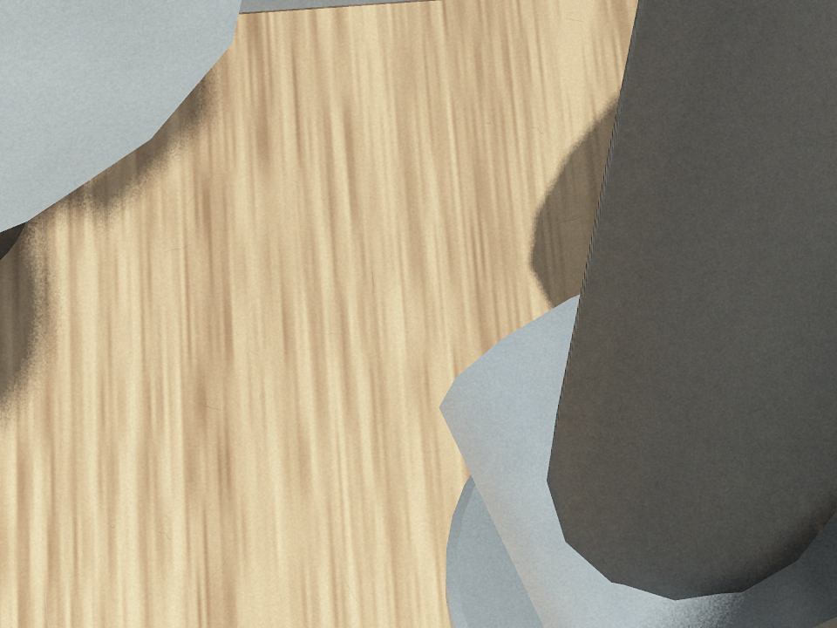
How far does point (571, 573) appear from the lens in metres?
0.585

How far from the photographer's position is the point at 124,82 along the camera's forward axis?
0.279 meters

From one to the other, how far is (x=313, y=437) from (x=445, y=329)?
0.223ft

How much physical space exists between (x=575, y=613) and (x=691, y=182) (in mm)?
284

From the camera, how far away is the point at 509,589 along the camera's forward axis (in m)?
0.709

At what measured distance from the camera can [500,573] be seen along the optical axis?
71.1 cm

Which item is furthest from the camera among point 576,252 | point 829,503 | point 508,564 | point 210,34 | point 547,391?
point 576,252

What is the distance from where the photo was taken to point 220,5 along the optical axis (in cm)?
27.1

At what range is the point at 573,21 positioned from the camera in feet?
2.708

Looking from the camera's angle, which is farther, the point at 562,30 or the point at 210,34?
the point at 562,30

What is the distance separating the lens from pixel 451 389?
0.619 metres

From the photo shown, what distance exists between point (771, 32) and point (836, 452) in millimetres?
173

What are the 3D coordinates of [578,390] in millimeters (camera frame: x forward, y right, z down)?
(483, 39, 19)

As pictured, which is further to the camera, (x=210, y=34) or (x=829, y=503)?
(x=829, y=503)

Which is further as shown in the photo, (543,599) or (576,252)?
(576,252)

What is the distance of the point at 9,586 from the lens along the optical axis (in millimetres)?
746

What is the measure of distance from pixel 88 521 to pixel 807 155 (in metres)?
0.512

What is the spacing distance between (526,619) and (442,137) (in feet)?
0.693

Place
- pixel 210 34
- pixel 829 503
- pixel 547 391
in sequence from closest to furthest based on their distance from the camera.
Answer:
1. pixel 210 34
2. pixel 829 503
3. pixel 547 391

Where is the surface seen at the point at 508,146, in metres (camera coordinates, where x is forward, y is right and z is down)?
(0.806, 0.037, -0.068)

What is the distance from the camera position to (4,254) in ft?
2.593

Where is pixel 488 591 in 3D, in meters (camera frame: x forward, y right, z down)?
(0.708, 0.025, 0.100)

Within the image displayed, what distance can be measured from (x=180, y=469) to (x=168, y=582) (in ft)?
0.145
